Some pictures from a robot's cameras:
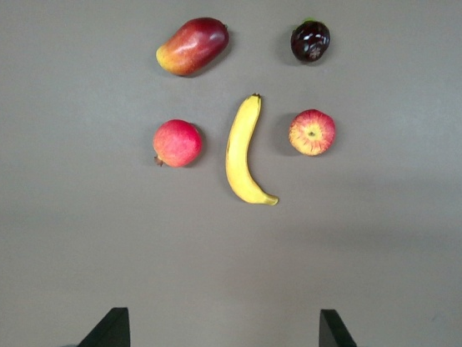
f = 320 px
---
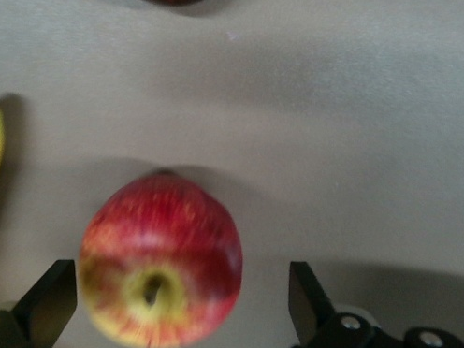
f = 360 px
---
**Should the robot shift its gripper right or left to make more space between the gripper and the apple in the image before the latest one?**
left

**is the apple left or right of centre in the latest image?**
left

